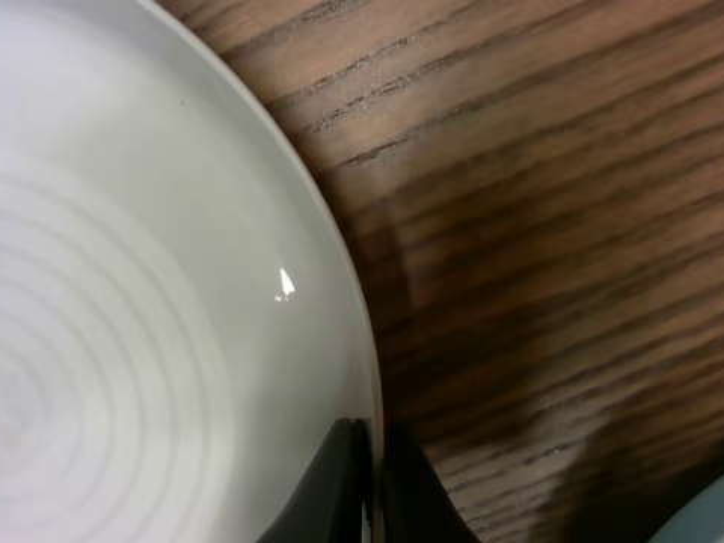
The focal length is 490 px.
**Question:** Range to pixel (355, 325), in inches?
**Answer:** Around 3.7 in.

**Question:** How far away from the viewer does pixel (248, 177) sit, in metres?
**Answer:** Around 0.091 m.

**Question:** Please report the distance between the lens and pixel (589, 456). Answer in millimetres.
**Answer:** Around 97 mm.

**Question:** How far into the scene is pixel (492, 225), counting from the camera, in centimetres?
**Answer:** Around 9.1 cm.

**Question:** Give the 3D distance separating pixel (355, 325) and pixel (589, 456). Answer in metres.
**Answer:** Around 0.054 m.

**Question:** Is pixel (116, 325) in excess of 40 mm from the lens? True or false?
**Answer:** True.

